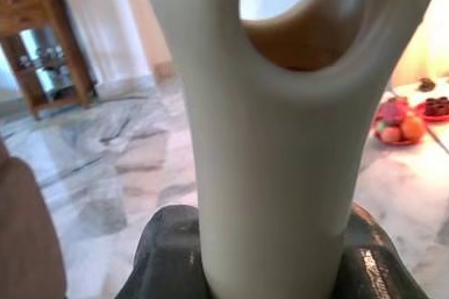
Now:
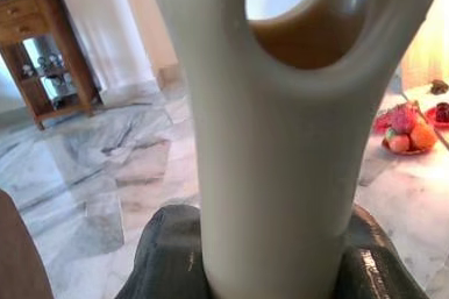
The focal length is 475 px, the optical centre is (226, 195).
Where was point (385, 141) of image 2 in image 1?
[377, 132]
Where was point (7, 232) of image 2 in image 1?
[29, 199]
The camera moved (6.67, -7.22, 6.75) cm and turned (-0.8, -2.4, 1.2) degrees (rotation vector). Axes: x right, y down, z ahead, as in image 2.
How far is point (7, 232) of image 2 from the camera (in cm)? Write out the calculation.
Match in image 1: (29, 199)
Lens distortion: small
Without the rotation = (29, 199) rotated by (0.8, 2.4, -1.2) degrees = (52, 196)
Disparity in x = 52 − 7 = 45 px
Pixels from centre = 52 − 226 = -174 px
Depth = (focal length × move right − pixels from centre × move ahead) ÷ disparity = (475 × 6.67 − (-174) × 6.75) ÷ 45 = (3168.25 − (-1174.5)) ÷ 45 = 4342.75 ÷ 45 = 96.5 cm
